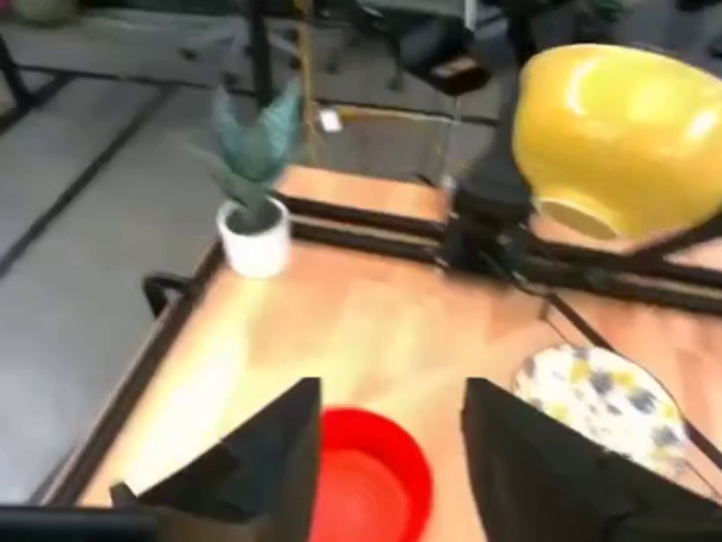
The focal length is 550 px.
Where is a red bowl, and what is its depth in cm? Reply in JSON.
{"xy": [372, 494], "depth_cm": 39.9}
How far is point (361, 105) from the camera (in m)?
3.025
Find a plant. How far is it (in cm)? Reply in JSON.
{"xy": [256, 145], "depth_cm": 70.2}
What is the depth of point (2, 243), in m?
2.133
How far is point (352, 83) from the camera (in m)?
3.218
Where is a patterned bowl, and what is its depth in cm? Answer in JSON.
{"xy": [583, 384], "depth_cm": 43.8}
